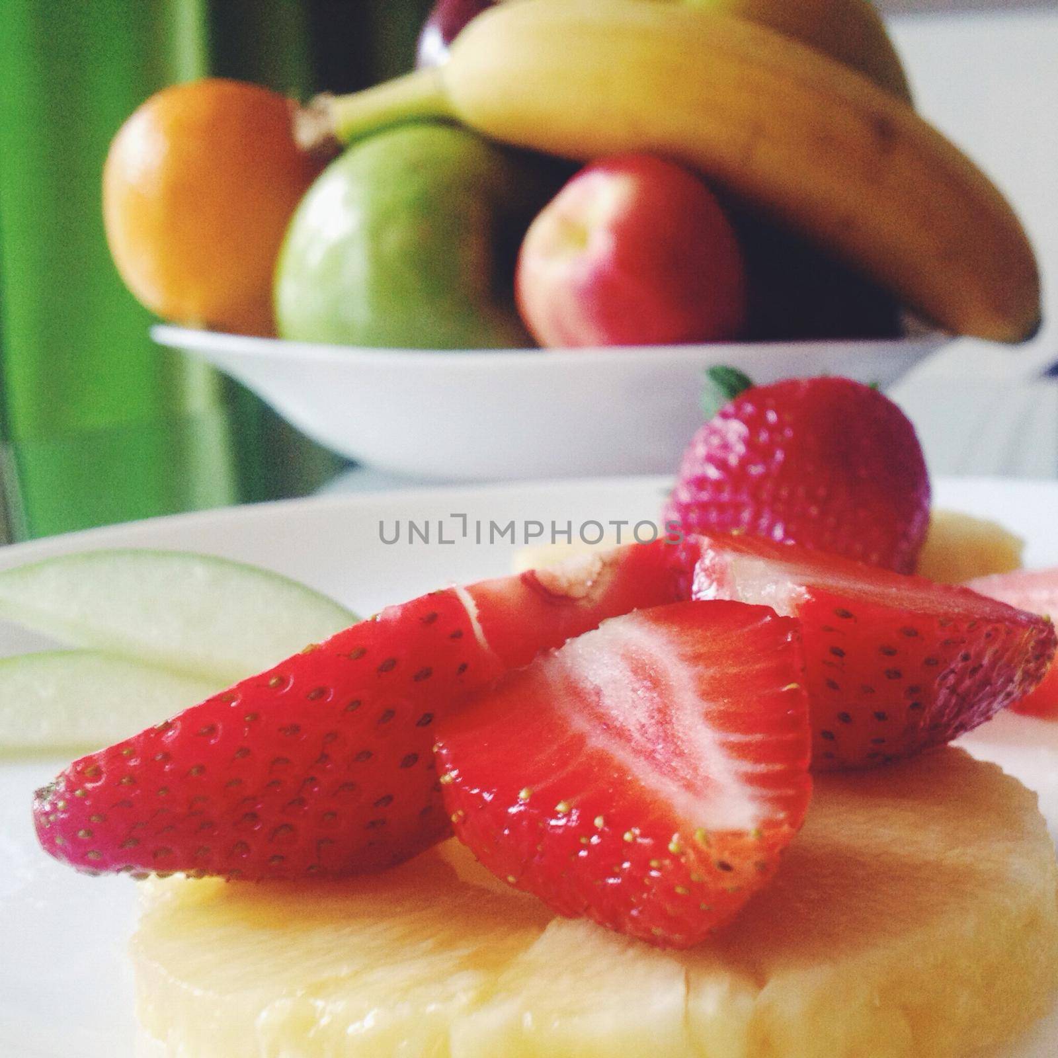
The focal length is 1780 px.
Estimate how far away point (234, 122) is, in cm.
39.3
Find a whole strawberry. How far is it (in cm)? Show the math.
Position in the image: (809, 472)
Edge pixels: (684, 457), (929, 487)
Span in pixels = sqrt((929 - 684)^2 + (487 - 457)^2) = 247 px
Actual span: about 4.0 cm
Depth = focal length * actual span / span in pixels = 1780 * 4.0 / 247 = 28.8 cm
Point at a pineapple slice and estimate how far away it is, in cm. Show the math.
Position in the image: (937, 557)
Edge pixels: (514, 557), (1022, 548)
Span in pixels = sqrt((1022 - 514)^2 + (557 - 548)^2) = 508 px
Actual span: about 8.5 cm
Depth = focal length * actual span / span in pixels = 1780 * 8.5 / 508 = 29.8 cm
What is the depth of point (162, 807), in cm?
19.8
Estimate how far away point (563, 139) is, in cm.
37.9
